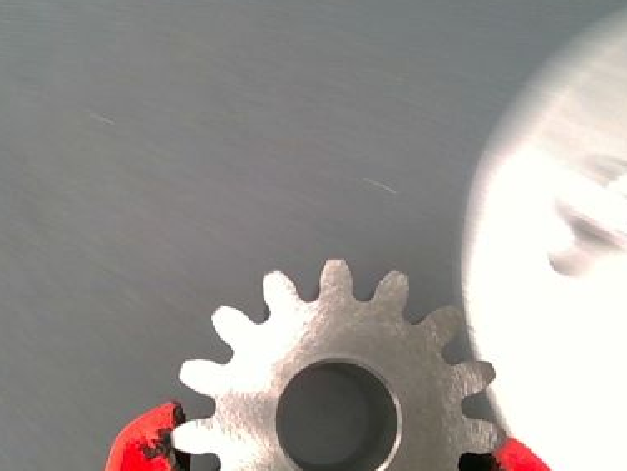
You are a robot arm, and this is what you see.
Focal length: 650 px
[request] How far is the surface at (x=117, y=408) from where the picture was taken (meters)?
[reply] 0.124 meters
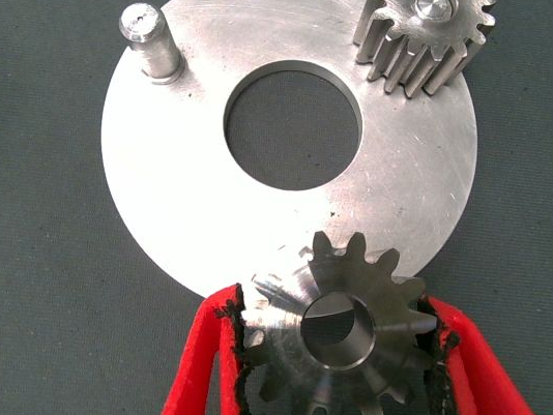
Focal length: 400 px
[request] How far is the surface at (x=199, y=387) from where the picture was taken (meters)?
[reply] 0.073 meters
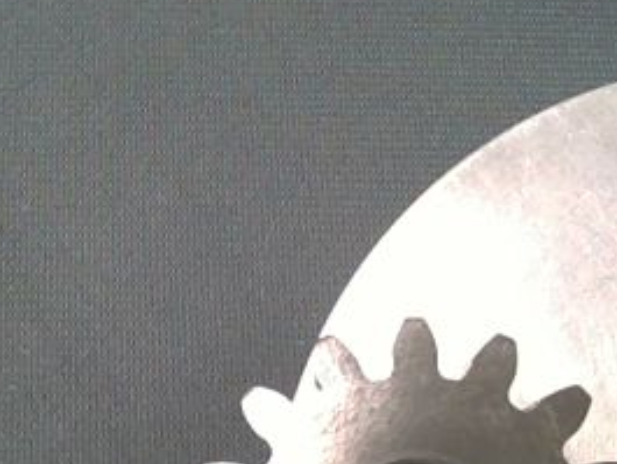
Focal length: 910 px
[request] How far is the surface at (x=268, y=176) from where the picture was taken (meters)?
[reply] 0.136 meters
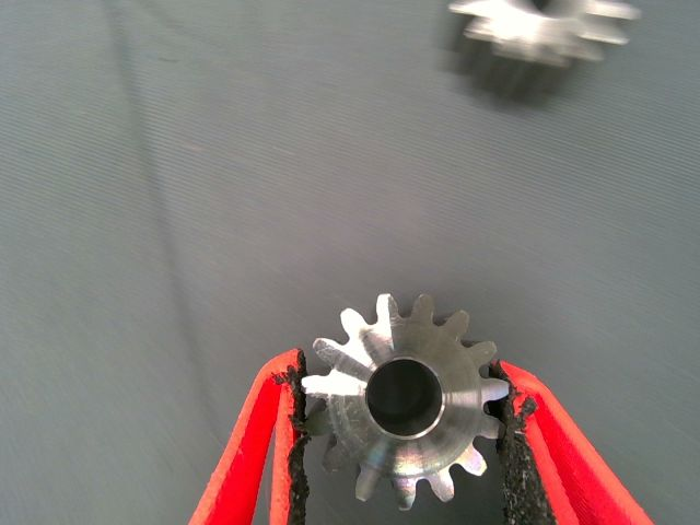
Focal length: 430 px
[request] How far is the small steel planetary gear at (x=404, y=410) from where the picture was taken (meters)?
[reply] 0.084 meters
